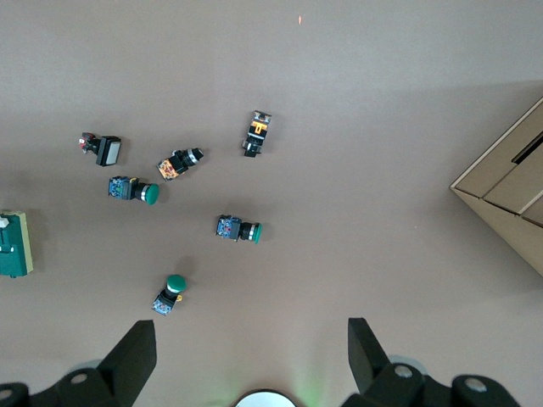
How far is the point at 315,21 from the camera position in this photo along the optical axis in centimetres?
51.5

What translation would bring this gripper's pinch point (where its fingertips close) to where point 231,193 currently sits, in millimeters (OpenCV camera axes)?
(-66, -80, 433)

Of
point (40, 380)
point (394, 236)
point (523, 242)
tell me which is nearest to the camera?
point (523, 242)

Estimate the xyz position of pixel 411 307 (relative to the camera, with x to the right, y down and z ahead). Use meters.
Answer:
(0.280, 0.208, 0.662)

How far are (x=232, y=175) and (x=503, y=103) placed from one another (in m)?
0.48

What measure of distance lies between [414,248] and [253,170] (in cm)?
34.1

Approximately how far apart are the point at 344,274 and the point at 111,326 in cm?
49.3

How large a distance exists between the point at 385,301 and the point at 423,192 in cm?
23.2

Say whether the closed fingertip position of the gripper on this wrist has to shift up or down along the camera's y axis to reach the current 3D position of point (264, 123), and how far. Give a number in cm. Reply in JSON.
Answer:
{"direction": "up", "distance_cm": 19.1}

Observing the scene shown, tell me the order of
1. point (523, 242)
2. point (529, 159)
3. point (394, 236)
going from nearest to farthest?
1. point (529, 159)
2. point (523, 242)
3. point (394, 236)

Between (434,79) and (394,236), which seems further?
(394,236)

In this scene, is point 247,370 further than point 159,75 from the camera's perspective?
Yes

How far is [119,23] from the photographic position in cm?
51.8

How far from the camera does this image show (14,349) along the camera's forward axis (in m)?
0.70

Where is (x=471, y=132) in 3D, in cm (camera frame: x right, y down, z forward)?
(34.1, -12.5, 56.2)

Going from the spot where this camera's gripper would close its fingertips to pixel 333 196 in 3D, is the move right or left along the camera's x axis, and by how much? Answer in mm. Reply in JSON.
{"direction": "right", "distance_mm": 119}

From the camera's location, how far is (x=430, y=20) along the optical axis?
1.685 feet

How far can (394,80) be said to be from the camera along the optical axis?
0.54 meters

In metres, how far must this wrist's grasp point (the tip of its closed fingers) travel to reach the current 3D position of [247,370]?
0.62

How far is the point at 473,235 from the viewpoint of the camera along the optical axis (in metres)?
0.62

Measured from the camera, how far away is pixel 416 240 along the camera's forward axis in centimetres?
62.0

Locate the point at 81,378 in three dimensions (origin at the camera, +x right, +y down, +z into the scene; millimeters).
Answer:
(-61, 55, 103)

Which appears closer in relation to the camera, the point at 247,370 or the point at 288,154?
the point at 288,154

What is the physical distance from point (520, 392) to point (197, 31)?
3.217 ft

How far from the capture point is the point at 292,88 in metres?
0.54

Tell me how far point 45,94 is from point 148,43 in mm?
200

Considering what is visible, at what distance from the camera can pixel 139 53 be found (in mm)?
530
